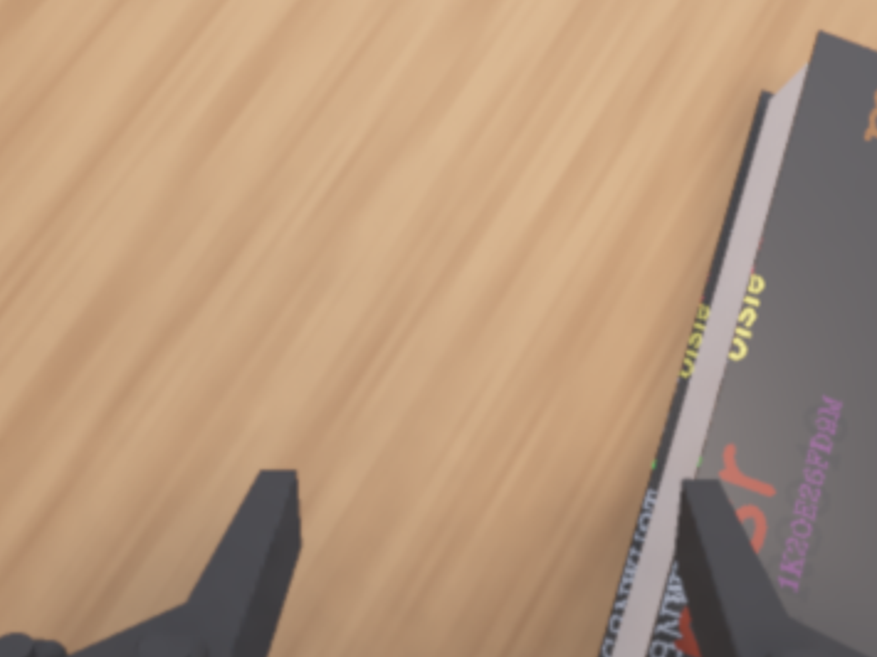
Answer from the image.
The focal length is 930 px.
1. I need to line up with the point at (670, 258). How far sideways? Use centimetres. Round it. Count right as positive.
3
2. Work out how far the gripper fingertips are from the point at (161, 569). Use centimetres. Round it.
6
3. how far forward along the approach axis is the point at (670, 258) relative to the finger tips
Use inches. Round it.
2
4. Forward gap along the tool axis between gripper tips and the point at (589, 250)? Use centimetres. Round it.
5
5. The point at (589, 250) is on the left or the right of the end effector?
right
